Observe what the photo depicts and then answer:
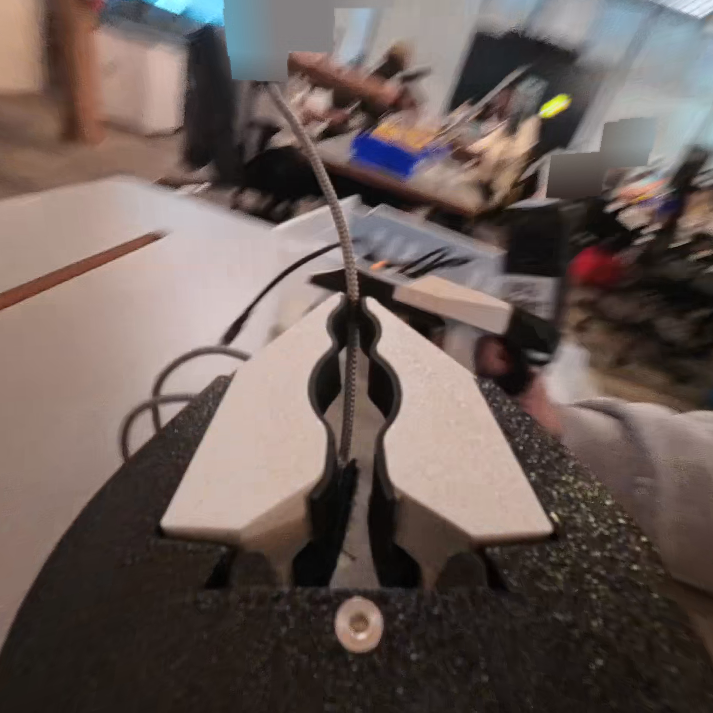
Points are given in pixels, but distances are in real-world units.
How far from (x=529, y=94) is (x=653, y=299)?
155.0 centimetres

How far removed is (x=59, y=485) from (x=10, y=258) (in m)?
0.286

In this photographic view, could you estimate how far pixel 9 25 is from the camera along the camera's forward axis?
3451mm

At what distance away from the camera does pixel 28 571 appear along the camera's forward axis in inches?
7.65

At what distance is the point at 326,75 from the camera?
7.929 ft

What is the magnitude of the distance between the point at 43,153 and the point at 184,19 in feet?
8.718

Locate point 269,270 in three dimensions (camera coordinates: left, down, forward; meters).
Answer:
(0.113, -0.114, 0.528)

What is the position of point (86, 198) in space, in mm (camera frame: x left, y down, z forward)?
(369, -218, 549)

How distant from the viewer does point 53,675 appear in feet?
0.163

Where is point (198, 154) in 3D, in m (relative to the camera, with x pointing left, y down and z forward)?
(0.741, -0.959, 1.883)

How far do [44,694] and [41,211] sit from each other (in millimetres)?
596

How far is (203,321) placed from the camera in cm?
39.7

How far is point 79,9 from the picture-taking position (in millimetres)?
2562

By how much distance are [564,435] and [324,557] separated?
0.185m

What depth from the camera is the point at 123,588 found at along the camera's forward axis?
58 millimetres

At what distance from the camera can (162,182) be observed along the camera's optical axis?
273.4cm

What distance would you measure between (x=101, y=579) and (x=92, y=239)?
51.5 centimetres

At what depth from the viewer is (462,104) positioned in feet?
15.448
